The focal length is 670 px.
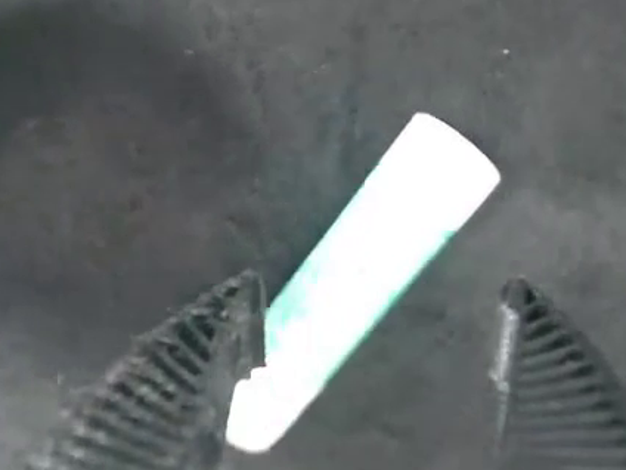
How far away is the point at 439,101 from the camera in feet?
0.468

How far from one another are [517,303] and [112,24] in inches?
4.07

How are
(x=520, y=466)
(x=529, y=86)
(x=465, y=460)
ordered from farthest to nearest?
1. (x=465, y=460)
2. (x=529, y=86)
3. (x=520, y=466)

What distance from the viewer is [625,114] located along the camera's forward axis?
0.454ft

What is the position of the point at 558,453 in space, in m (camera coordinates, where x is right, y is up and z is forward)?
(0.032, -0.028, 0.089)

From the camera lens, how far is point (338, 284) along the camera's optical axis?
0.533ft

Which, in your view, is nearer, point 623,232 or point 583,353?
point 583,353

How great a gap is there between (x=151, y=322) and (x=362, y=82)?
86mm

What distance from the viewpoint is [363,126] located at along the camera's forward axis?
0.483ft

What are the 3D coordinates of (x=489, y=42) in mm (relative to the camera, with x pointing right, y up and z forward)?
(36, 40, 136)

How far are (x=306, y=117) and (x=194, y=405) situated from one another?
0.233ft

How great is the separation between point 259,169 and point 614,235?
3.21 inches

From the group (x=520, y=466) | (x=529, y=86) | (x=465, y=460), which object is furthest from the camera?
(x=465, y=460)

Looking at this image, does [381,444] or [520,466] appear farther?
[381,444]

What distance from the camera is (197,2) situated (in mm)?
141

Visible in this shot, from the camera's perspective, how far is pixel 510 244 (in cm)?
15.5

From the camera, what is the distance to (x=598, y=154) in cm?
14.3

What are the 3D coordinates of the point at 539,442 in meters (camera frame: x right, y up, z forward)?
(0.030, -0.028, 0.091)

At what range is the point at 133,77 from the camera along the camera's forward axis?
15.1 cm

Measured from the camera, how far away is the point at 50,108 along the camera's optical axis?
15.8 centimetres

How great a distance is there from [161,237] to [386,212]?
5.7 cm

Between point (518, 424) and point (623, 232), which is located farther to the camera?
point (623, 232)

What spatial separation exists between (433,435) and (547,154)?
83 millimetres
